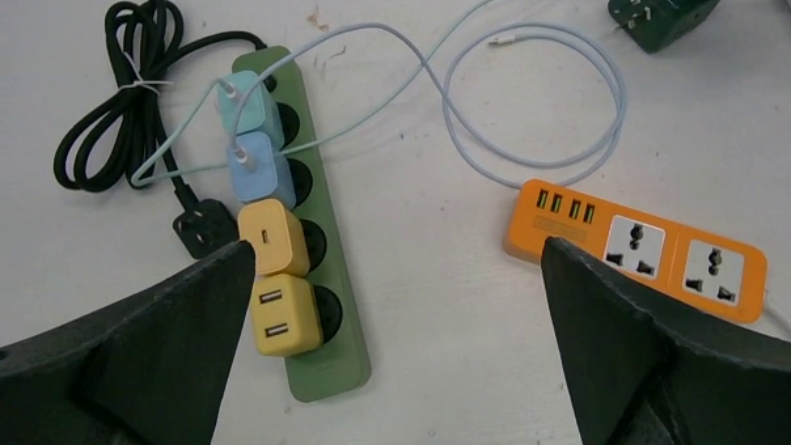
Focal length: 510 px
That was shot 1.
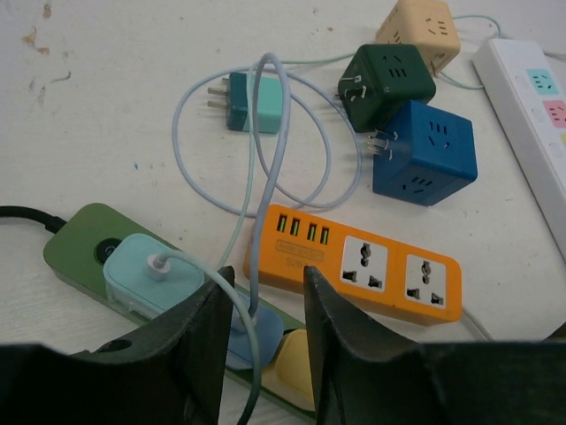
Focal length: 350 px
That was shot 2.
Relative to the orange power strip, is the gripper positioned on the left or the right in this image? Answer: left
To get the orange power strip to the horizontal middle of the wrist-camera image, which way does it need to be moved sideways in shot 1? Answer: left
